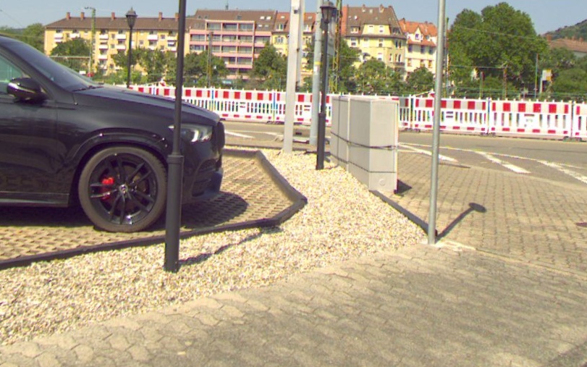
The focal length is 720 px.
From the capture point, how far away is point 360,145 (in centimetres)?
938

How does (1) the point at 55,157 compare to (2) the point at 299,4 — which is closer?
(1) the point at 55,157

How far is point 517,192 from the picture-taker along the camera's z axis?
1039cm

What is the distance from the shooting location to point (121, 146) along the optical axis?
19.9 ft

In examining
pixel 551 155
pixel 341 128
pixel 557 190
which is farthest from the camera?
pixel 551 155

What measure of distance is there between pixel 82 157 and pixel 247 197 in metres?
2.35

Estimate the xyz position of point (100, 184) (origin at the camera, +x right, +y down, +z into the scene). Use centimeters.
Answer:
(-166, 1, 606)

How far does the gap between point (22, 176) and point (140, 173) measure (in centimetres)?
102

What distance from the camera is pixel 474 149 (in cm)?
1725

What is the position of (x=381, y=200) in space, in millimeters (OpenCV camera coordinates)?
(944, 168, 8220)

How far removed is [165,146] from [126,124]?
0.64 meters

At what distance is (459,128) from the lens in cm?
2210

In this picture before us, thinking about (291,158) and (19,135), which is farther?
(291,158)

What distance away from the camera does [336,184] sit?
8968 millimetres

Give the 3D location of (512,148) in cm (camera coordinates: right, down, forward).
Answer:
(507, -83, 1769)

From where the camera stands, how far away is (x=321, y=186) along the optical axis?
8865 millimetres

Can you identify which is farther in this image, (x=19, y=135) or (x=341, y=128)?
(x=341, y=128)

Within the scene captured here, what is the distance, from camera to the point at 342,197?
8.21m

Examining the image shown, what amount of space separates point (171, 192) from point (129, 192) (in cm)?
42

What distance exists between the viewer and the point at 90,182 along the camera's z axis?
6.06m

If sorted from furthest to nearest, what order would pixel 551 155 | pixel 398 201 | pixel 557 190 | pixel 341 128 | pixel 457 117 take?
pixel 457 117 > pixel 551 155 > pixel 557 190 > pixel 341 128 > pixel 398 201

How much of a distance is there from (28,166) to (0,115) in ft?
1.62

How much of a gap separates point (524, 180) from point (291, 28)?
15.0ft
